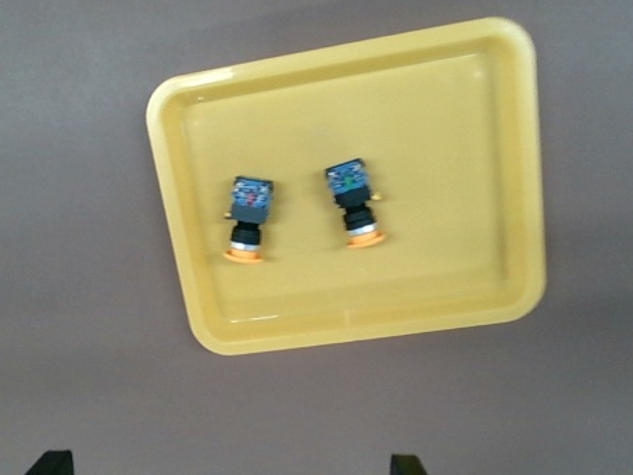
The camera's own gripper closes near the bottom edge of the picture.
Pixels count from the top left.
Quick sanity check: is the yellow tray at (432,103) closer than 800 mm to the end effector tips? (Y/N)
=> Y.
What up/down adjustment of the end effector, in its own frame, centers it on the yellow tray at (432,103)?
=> Up by 172 mm.
